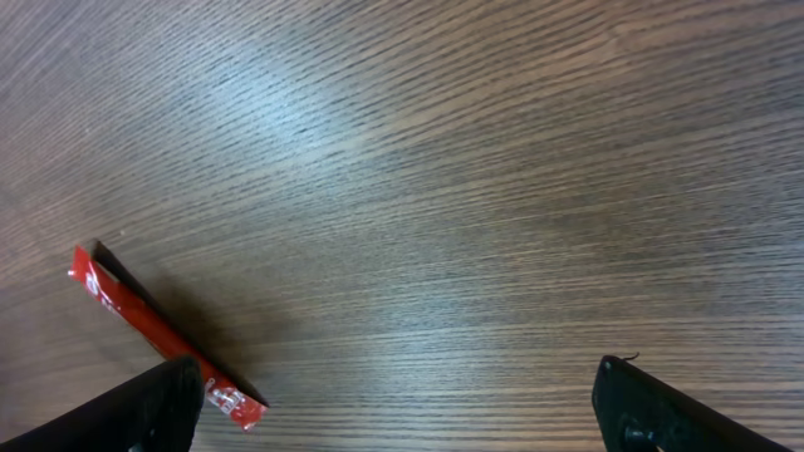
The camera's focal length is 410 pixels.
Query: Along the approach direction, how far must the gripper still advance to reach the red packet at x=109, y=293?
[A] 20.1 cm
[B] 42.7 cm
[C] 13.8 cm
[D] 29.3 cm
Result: C
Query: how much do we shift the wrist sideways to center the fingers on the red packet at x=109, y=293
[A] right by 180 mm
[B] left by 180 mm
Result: B
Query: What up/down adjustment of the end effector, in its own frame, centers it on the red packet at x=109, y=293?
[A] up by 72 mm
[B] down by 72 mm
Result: B
